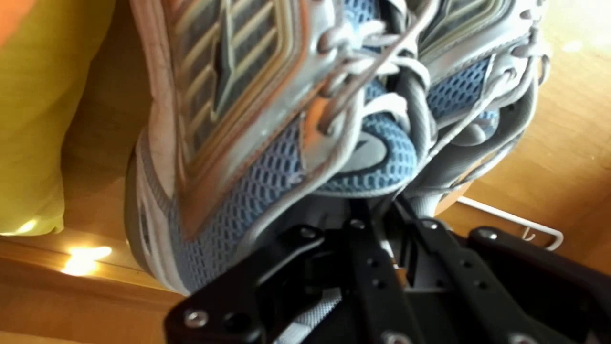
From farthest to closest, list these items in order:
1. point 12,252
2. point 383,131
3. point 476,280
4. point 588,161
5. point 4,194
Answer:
point 588,161 → point 12,252 → point 4,194 → point 383,131 → point 476,280

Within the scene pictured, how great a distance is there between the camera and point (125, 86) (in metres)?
0.278

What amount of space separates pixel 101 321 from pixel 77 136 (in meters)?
0.221

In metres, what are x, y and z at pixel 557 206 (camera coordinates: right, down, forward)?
(0.304, 0.040, 0.427)

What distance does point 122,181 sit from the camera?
32.7cm

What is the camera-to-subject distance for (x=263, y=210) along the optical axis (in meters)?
0.121

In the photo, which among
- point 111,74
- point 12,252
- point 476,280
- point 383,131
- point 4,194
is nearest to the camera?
point 476,280

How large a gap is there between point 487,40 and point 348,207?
8.1 centimetres

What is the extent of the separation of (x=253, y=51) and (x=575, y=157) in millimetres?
409

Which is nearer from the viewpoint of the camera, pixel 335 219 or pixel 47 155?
pixel 335 219

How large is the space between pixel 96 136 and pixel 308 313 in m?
0.267

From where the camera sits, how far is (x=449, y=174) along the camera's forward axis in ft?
0.503

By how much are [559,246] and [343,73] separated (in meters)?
0.491

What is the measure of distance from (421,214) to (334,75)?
7.8cm

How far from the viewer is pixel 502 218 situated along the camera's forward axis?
16.85 inches

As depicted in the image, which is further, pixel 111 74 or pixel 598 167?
pixel 598 167

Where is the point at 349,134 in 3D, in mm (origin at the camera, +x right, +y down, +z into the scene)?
(13, -12, 112)

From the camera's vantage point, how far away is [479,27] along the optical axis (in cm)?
13.3

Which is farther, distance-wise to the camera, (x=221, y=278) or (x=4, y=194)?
(x=4, y=194)

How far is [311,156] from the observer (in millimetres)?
114

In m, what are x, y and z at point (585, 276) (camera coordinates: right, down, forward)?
(0.078, 0.029, 0.099)

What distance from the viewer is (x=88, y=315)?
0.387 m

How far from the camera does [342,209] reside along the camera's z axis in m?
0.140
